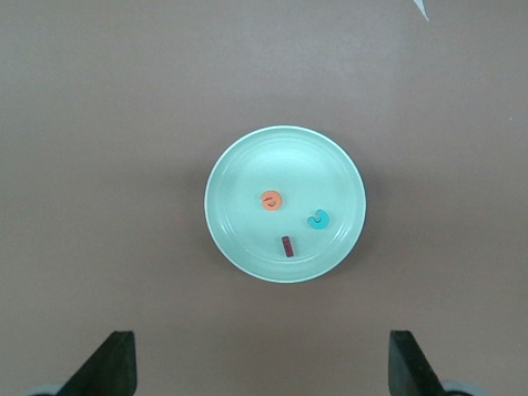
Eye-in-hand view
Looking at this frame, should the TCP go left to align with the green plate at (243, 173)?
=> Yes
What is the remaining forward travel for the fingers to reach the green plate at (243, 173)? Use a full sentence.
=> The approach depth from the fingertips to the green plate at (243, 173) is about 38.2 cm.
